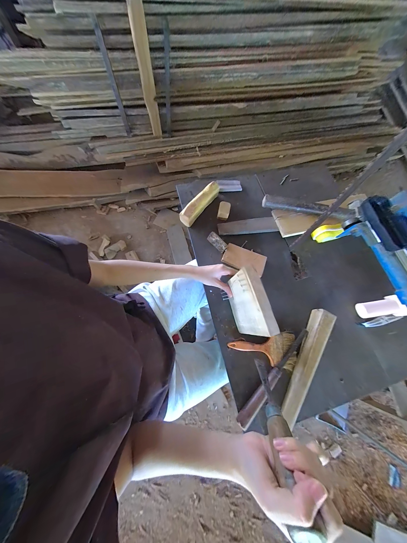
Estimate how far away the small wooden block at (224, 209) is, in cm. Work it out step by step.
Edges: (226, 201), (221, 220)
Physical size ~ 6.5 cm
Size in pixels = sqrt((226 - 221)**2 + (220 - 201)**2) = 20 px
Focal length ~ 170 px
Depth = focal length * physical size / size in pixels = 170 * 6.5 / 20 = 55.2 cm
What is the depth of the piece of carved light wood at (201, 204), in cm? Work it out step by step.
Edges: (217, 183), (182, 223)
Physical size ~ 18.0 cm
Size in pixels = sqrt((217 - 182)**2 + (223 - 183)**2) = 53 px
Depth = focal length * physical size / size in pixels = 170 * 18.0 / 53 = 57.7 cm
